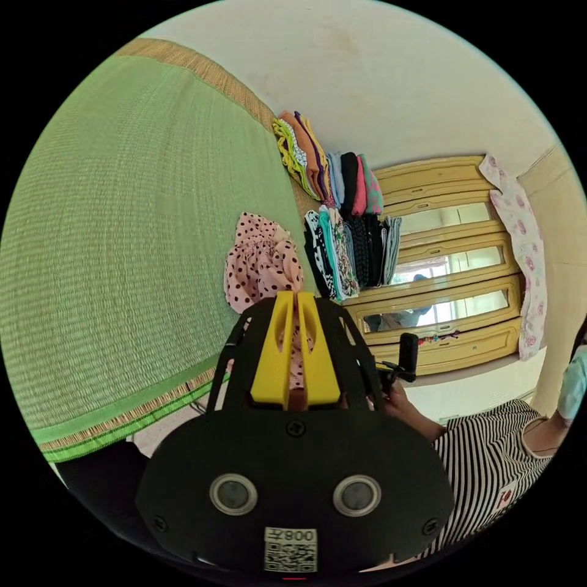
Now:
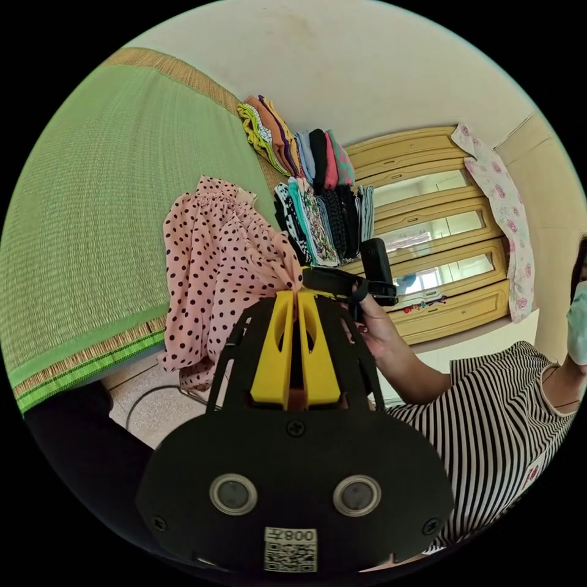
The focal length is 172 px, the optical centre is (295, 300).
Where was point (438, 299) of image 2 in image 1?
[450, 334]
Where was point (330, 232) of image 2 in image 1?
[354, 261]
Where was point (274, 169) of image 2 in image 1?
[305, 193]
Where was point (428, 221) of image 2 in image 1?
[449, 254]
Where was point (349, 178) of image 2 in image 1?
[377, 207]
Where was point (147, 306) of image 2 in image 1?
[185, 365]
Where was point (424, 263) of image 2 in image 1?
[440, 296]
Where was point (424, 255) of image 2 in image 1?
[441, 289]
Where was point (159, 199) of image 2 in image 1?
[194, 240]
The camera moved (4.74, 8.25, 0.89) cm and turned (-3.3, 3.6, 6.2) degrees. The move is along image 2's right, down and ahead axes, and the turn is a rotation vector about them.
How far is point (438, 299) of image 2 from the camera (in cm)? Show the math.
In image 1: (450, 334)
Lens distortion: too large to triangulate
Estimated depth: about 118.5 cm
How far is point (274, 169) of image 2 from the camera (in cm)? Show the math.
In image 1: (305, 193)
Lens distortion: too large to triangulate
Estimated depth: about 69.0 cm
